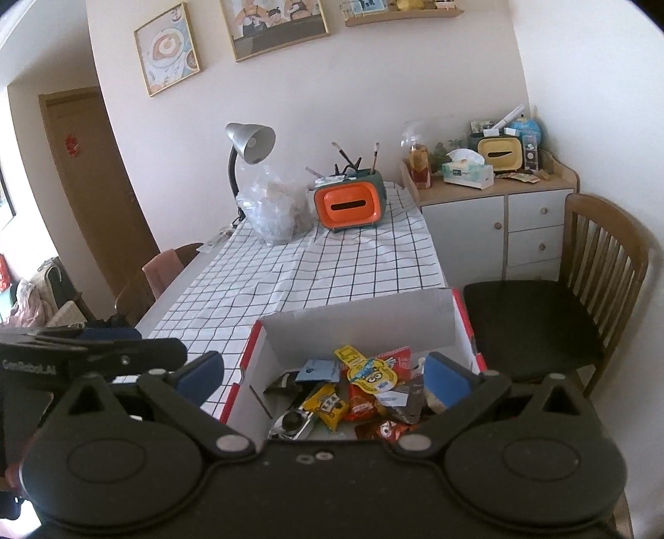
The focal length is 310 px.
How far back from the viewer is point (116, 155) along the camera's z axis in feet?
7.372

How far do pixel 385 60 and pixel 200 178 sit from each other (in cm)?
94.2

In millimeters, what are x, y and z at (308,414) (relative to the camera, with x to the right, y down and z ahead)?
(-23, 169, 369)

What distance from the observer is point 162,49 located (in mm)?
912

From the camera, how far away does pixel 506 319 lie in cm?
85.4

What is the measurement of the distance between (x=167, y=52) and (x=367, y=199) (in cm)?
111.2

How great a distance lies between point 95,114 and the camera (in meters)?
1.940

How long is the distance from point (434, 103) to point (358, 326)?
1.018 metres

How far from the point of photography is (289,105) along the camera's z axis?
107.9 cm

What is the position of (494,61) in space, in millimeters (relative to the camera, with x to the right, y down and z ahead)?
(670, -880, 856)

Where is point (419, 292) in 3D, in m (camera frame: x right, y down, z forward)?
(0.122, 0.013, 0.393)

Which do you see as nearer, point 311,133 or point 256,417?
point 256,417

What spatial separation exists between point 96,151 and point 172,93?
1.699 m

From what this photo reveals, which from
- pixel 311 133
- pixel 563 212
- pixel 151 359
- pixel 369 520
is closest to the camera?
pixel 369 520

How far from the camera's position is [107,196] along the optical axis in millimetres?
2149

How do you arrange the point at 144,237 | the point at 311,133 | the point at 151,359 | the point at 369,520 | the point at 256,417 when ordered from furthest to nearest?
the point at 144,237
the point at 311,133
the point at 256,417
the point at 151,359
the point at 369,520

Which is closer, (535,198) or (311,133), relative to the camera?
(535,198)

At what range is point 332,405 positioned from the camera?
0.363 meters

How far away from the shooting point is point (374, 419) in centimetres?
35.3

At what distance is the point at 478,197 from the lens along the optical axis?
85.6 centimetres

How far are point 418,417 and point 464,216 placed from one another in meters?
0.773

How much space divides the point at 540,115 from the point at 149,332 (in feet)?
5.038

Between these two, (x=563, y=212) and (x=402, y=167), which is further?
(x=402, y=167)
